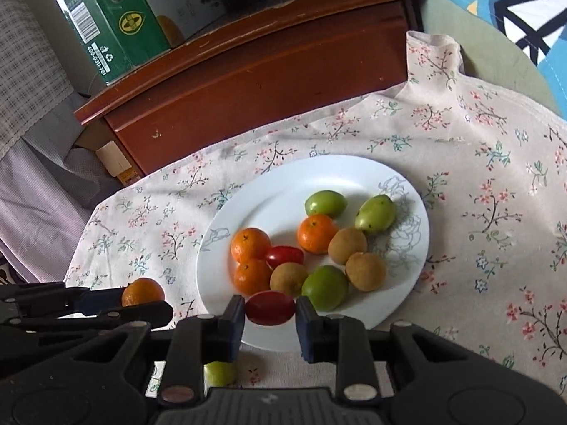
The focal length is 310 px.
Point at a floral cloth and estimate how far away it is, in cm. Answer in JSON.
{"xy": [507, 181], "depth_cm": 22.0}
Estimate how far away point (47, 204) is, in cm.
53.0
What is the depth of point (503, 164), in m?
0.230
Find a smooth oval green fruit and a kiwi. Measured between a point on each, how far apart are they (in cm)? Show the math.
Smooth oval green fruit: at (324, 202), depth ≈ 25.5 cm
Kiwi: at (347, 241), depth ≈ 21.9 cm
Difference in the image plane ≈ 3.3 cm
Depth difference = 25.5 − 21.9 = 3.6 cm
Distance = √(difference in the image plane² + depth difference²) = √(3.3² + 3.6²) = 4.9 cm
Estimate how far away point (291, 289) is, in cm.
21.8
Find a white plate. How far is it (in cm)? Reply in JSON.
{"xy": [271, 202], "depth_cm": 31.2}
